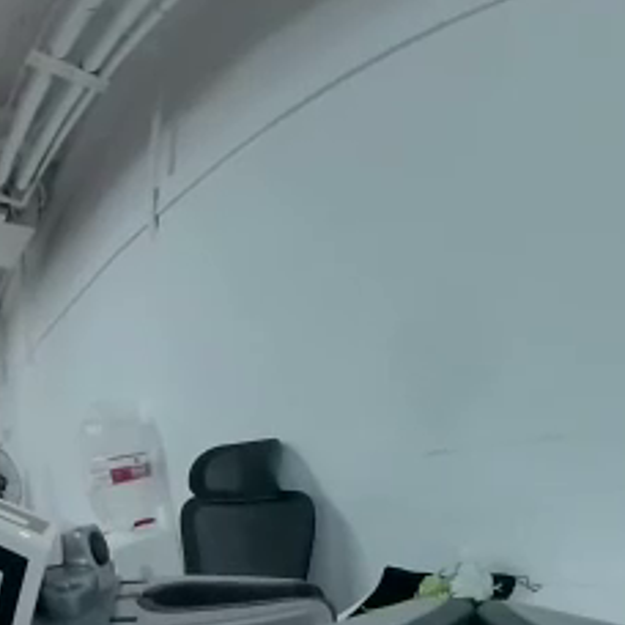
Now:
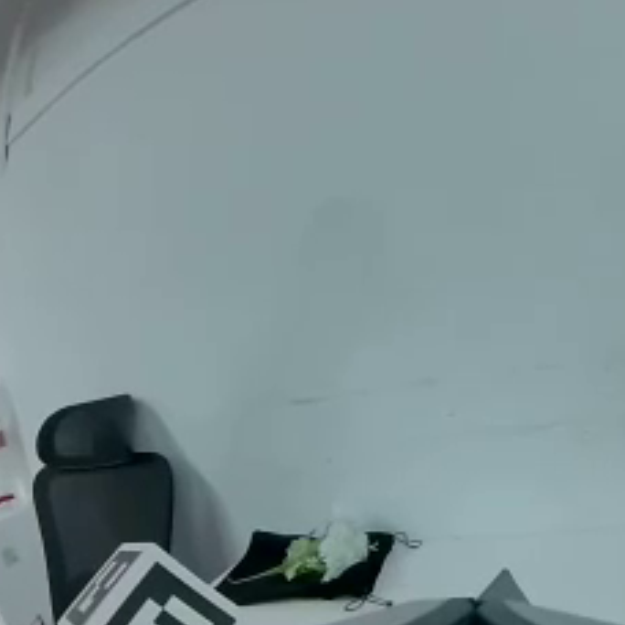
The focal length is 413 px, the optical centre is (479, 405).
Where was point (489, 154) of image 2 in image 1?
[602, 230]
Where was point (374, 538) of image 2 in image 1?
[498, 579]
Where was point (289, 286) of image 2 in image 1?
[426, 351]
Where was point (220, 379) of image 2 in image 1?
[362, 430]
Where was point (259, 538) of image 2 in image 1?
[390, 573]
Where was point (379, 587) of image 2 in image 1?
hidden
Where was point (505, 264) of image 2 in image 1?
[622, 330]
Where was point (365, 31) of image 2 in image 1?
[481, 120]
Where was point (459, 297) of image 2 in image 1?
[580, 361]
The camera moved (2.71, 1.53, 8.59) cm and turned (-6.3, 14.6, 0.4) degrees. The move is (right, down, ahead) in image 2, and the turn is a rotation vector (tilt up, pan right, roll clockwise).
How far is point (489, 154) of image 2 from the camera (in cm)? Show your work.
Match in image 1: (602, 230)
Lens distortion: too large to triangulate
Depth: about 67.0 cm
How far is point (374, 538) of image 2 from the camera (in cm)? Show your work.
Match in image 1: (498, 579)
Lens distortion: too large to triangulate
Depth: about 78.9 cm
